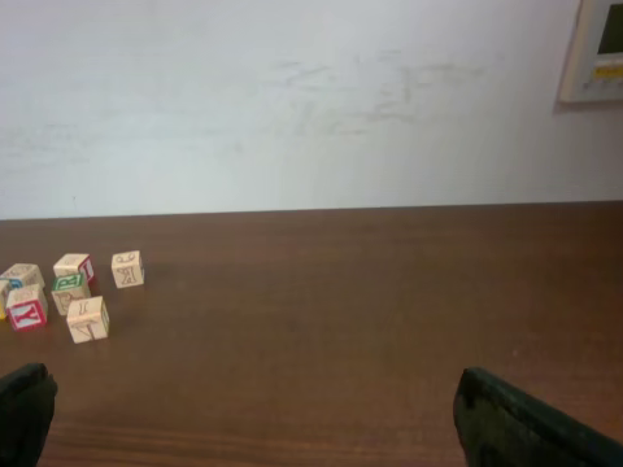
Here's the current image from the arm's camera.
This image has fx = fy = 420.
Input: Determine the left-right offset of the plain pale cube near (127, 263) from the fingertips. [centimetres]
Output: 14.0 cm left or so.
Input: Tell me the along-axis distance from the gripper's tips to the plain pale cube near (127, 263). [centimetres]
Output: 33.6 cm forward.
